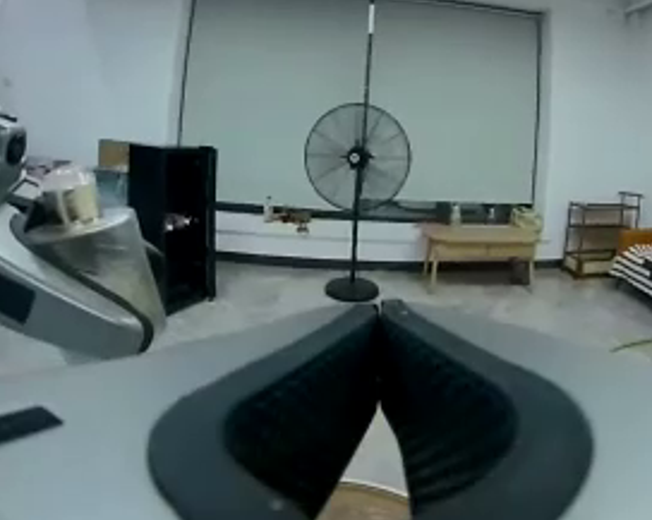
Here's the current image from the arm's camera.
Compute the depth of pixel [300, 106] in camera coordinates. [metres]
3.07

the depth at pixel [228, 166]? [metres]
3.28

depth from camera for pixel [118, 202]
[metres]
2.73

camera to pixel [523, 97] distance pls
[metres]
2.93

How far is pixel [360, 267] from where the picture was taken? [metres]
3.32

